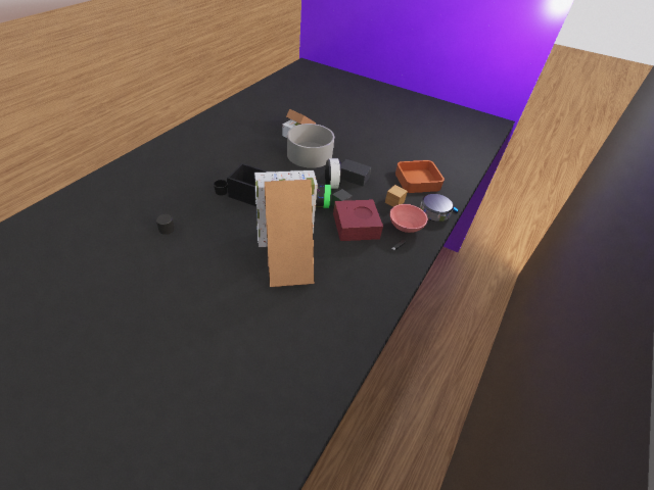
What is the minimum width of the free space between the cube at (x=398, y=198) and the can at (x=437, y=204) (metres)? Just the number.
0.045
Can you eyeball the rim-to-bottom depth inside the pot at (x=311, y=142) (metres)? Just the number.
0.064
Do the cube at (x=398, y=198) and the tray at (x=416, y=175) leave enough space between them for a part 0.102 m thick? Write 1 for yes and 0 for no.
0
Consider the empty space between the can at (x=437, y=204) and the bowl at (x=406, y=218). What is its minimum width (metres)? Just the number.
0.025
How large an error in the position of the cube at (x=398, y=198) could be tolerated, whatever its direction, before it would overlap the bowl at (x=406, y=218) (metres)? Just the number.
0.028
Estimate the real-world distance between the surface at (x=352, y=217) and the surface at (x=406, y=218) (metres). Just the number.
0.168
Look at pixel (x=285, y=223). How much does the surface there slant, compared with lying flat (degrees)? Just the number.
57
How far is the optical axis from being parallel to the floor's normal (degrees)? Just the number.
45
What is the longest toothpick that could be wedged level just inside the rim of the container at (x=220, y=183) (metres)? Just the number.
0.035
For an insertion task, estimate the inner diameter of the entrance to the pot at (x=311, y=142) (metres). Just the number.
0.136
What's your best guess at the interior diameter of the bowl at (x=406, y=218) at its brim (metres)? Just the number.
0.092
